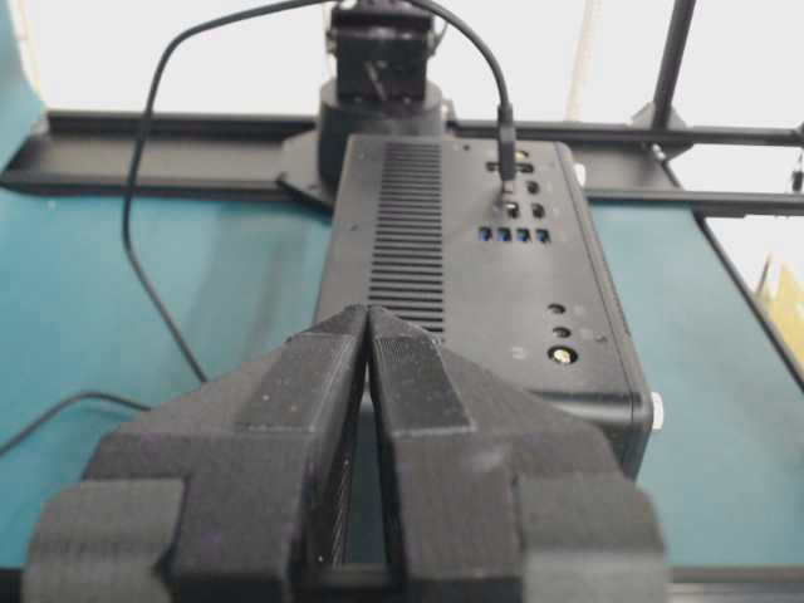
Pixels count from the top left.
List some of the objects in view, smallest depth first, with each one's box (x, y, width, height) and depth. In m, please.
- black cable: [122, 0, 394, 383]; 0.362 m
- black cable: [0, 391, 151, 66]; 0.515 m

